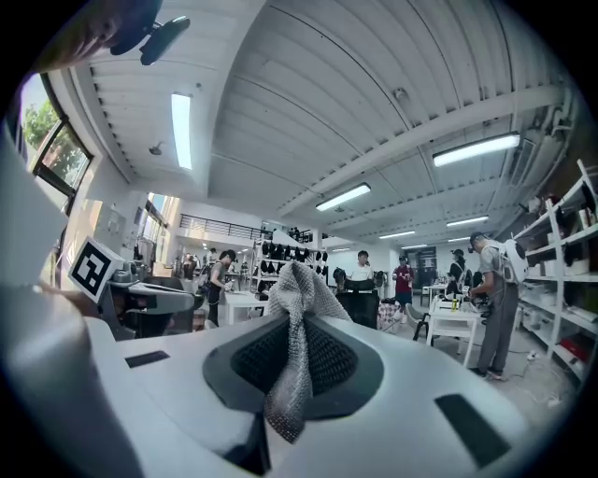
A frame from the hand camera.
The distance from the camera to the spot at (303,173) is 2.41 m.
Seen from the camera, the spot at (176,162) lies at a depth of 1.91 m.
The spot at (303,173) lies at a distance from the spot at (320,253) of about 2.30 m.
The spot at (339,153) lies at roughly 1.88 m from the camera.
Between the spot at (203,181) and the spot at (320,253), the one closer to the camera is the spot at (203,181).
The camera sees the spot at (210,301) at a depth of 2.04 m.
The distance between the camera and the spot at (383,199) comes out to 3.01 m.
The spot at (383,199) and the spot at (176,162) are 4.45 m apart.
